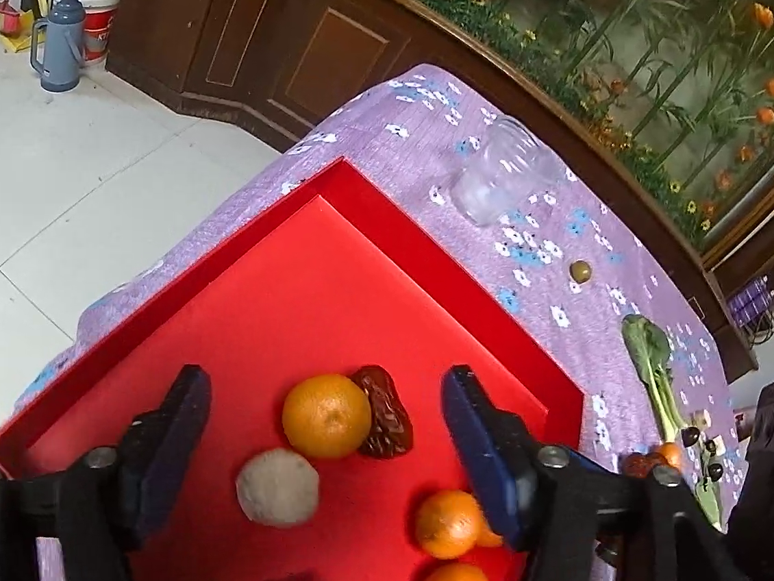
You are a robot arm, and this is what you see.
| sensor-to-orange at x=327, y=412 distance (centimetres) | 15.5 |
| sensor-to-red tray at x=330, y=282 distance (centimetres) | 23.2 |
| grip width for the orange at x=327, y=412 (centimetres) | 3.6 |
